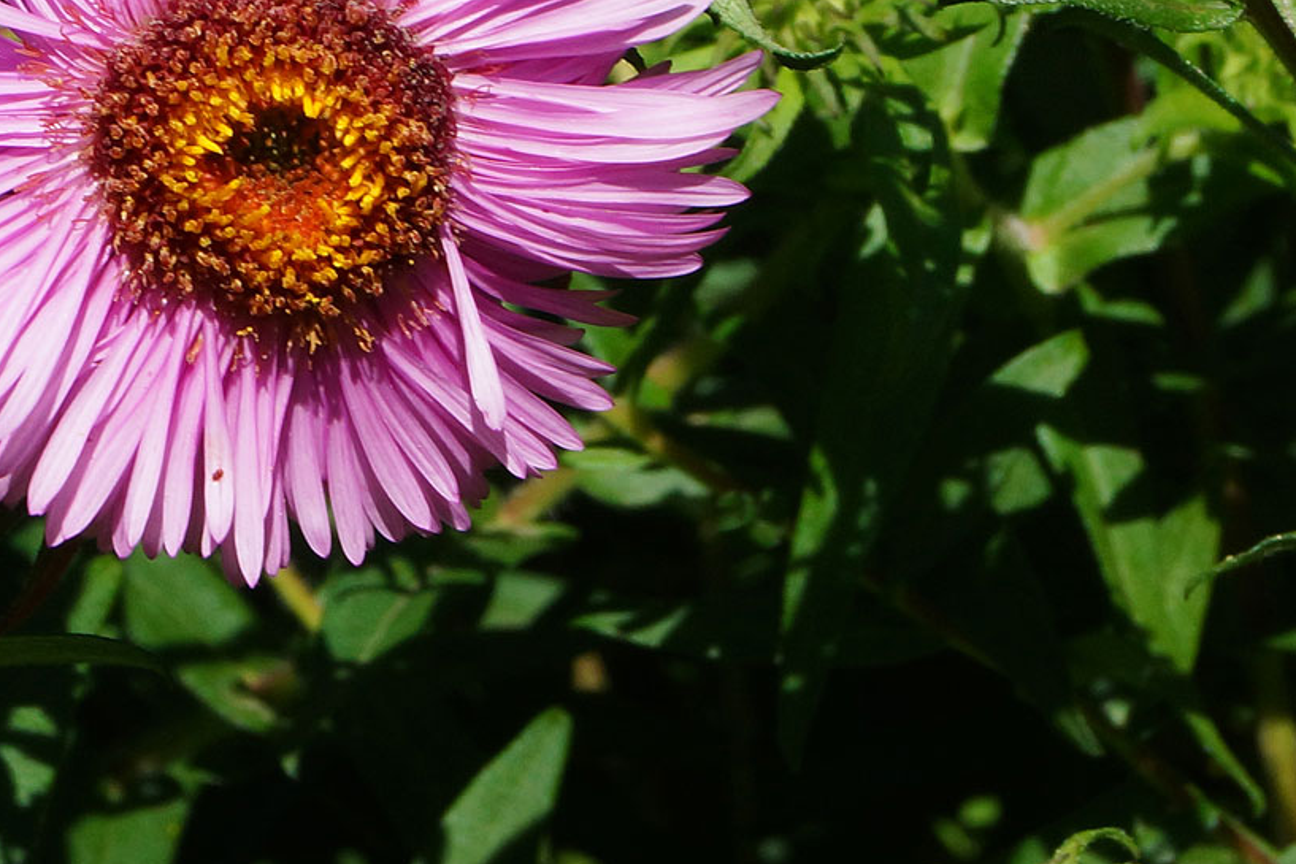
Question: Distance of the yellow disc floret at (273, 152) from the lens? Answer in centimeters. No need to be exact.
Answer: 13 centimeters

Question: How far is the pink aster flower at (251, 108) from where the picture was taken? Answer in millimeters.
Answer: 126 millimeters

